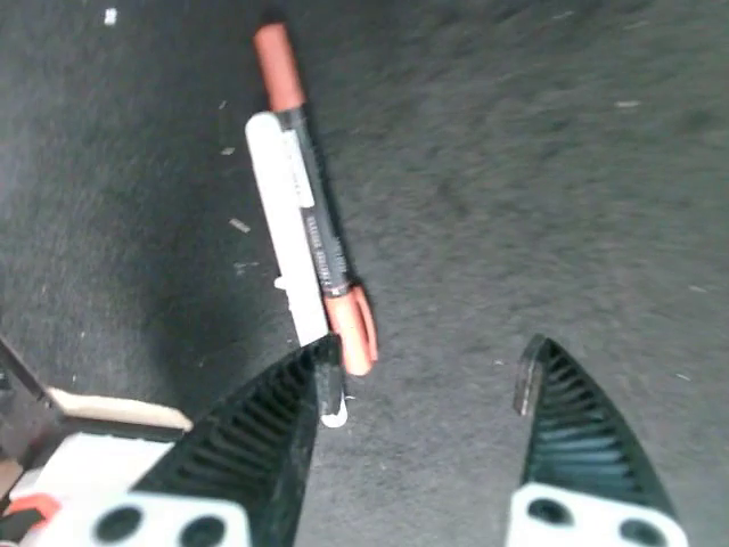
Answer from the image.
Which is nearest the camera out of the white pen at pixel (x=284, y=222) and the spot at pixel (x=422, y=380)? Reply in plain English.
=> The closer one is the white pen at pixel (x=284, y=222).
Give me the depth of the spot at pixel (x=80, y=327). (Unit: cm) A rough figure will do. Reply in plain English.
=> Somewhere near 23 cm.
whether the spot at pixel (x=522, y=308) is farther from the viewer than the spot at pixel (x=436, y=35)
=> yes
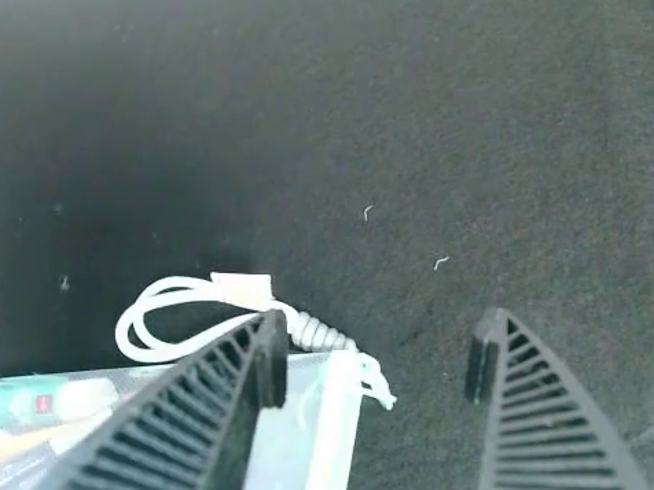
Which is nearest the camera out of the spot at pixel (x=581, y=273) and the spot at pixel (x=92, y=249)? Reply in plain English.
=> The closer one is the spot at pixel (x=581, y=273).
Give me the depth of the tiny red label at pixel (x=44, y=401). (Unit: cm) A rough figure will do. Reply in plain English.
=> Somewhere near 32 cm.
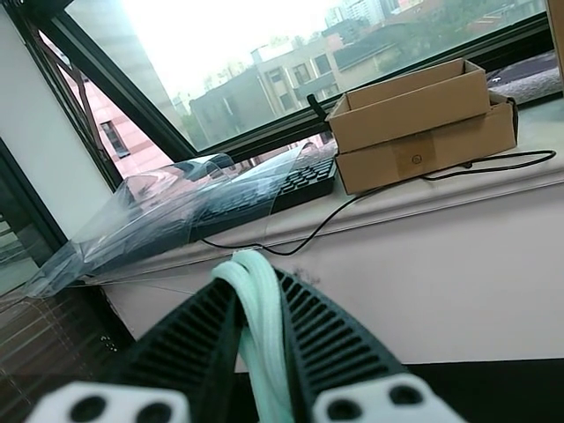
Which is nearest the camera out of the pale green strap at pixel (x=263, y=339) and the spot at pixel (x=505, y=110)? Reply in plain English.
=> The closer one is the pale green strap at pixel (x=263, y=339).
Give me the depth of the spot at pixel (x=171, y=381). (Unit: cm) A rough figure will do. Reply in plain English.
=> Somewhere near 9 cm.
